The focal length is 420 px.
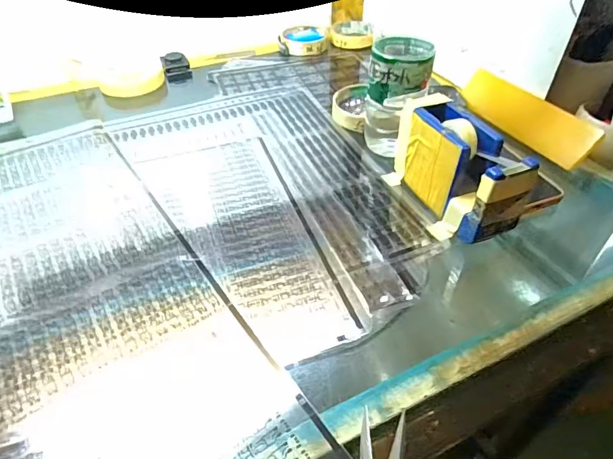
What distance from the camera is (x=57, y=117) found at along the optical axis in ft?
2.175

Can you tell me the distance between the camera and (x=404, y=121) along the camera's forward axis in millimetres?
413

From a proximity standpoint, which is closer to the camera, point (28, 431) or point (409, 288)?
point (28, 431)

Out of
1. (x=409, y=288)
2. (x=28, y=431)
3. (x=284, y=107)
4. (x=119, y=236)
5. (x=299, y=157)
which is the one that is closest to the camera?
(x=28, y=431)

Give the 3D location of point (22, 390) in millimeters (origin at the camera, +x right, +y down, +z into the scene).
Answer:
(-189, 107, 277)

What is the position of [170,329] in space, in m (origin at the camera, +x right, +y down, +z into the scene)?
(-0.101, 0.074, 0.309)

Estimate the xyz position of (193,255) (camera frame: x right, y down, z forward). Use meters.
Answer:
(-0.098, 0.023, 0.363)

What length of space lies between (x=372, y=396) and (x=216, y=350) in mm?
112

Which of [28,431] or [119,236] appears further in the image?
[119,236]

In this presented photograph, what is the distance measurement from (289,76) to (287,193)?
0.971 feet

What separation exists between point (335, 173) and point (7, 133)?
1.536ft

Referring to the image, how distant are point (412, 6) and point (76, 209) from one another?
568 millimetres

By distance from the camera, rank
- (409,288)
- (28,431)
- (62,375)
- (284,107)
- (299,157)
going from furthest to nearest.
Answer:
(284,107)
(299,157)
(409,288)
(62,375)
(28,431)

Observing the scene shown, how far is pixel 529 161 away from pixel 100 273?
0.362 metres

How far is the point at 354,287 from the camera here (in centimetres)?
33.5

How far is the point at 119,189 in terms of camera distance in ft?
1.433

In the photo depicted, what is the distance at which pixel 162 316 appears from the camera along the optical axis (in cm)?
31.7

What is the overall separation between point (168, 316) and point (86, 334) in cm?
5.9

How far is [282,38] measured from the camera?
72.0 cm

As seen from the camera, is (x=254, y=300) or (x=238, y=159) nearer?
(x=254, y=300)

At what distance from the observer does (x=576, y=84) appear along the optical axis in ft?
1.610

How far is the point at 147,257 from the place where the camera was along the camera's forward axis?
1.188ft

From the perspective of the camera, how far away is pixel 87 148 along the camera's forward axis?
0.499 metres
